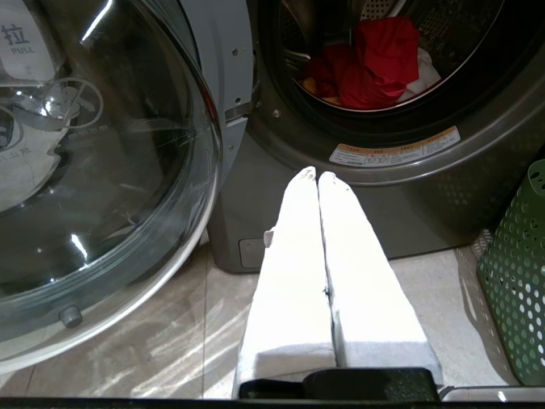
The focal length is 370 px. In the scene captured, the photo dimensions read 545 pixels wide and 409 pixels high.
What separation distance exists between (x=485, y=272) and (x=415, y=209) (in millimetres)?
240

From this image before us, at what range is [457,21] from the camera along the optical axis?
2.453 feet

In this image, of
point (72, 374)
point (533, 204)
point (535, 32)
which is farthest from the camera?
point (72, 374)

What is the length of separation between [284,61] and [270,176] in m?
0.196

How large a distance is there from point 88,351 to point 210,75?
0.644m

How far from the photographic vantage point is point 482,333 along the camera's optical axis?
77.6 cm

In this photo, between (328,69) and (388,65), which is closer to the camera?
(388,65)

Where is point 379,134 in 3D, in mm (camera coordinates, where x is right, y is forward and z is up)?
(186, 637, 121)

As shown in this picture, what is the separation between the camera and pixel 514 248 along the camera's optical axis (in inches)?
27.26

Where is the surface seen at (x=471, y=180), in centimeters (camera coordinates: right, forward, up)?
(39.7, 72.2, 4.8)

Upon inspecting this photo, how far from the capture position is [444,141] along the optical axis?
0.663 meters

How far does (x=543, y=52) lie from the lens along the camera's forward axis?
1.838 ft

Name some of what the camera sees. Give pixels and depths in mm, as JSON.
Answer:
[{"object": "floor", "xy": [147, 351], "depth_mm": 757}]

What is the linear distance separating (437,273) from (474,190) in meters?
0.233

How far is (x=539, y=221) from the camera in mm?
611

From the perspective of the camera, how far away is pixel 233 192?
0.661m

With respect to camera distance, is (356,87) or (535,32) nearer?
(535,32)

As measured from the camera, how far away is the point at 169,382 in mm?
717
